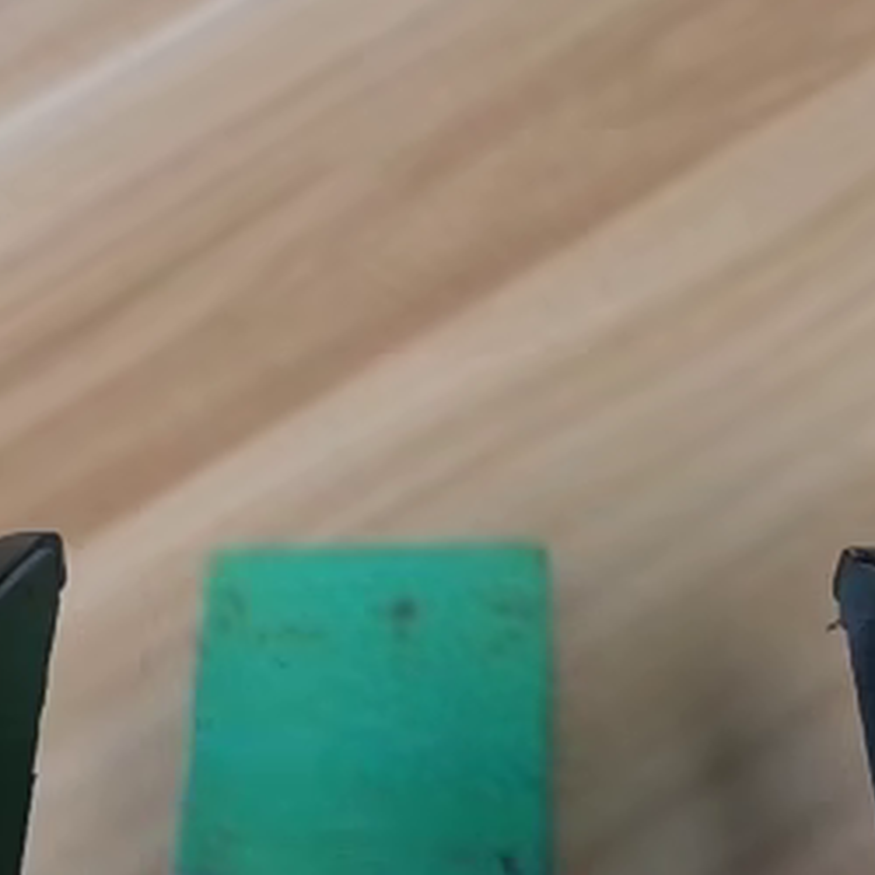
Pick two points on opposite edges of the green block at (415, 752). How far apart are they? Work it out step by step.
True span ≈ 3.9 cm
Opposite edges: (187, 752), (554, 752)
Apparent span = 554 − 187 = 367 px
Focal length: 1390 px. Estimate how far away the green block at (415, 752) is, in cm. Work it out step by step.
Depth = focal length × true span / apparent span = 1390 × 3.9 / 367 = 14.8 cm
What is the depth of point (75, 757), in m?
0.196
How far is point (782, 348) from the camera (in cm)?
20.7
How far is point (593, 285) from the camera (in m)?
0.218
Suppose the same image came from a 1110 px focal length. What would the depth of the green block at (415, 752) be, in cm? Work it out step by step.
Depth = focal length × true span / apparent span = 1110 × 3.9 / 367 = 11.8 cm
